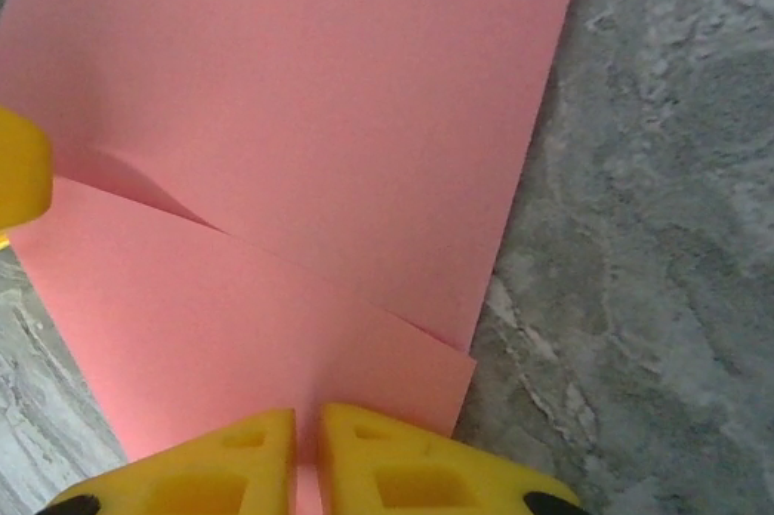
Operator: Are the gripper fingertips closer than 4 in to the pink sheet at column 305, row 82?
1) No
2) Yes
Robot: 2
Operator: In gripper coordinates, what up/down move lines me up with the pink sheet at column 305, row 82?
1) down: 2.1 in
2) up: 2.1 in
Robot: 2
